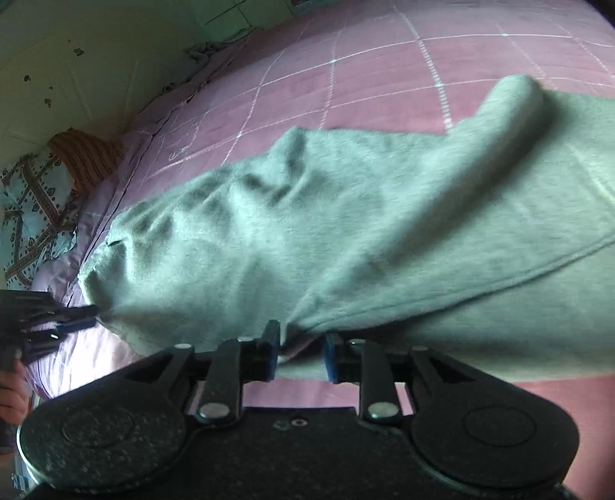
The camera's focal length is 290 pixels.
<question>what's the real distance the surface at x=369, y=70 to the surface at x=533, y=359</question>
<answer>428 millimetres.</answer>
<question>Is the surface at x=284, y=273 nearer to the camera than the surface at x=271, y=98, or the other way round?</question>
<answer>The surface at x=284, y=273.</answer>
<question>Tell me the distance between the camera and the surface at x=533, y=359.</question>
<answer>102 millimetres.</answer>
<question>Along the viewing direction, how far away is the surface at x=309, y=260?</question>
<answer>174 millimetres.</answer>
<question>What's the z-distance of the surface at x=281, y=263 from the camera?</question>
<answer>182 millimetres.</answer>
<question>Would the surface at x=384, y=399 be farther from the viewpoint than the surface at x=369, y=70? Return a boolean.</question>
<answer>False</answer>
